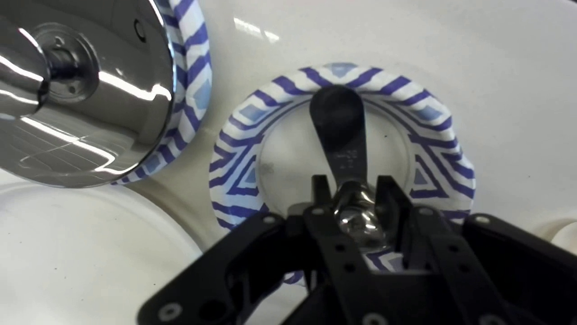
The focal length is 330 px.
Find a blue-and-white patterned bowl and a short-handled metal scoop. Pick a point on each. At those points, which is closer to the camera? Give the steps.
Blue-and-white patterned bowl: at (439, 188), depth ≈ 20.2 cm
Short-handled metal scoop: at (337, 109), depth ≈ 16.5 cm
Comparison: 16.5 < 20.2
Closer to the camera: short-handled metal scoop
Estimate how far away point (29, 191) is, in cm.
24.1
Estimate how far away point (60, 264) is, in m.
0.281
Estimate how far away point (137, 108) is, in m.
0.165
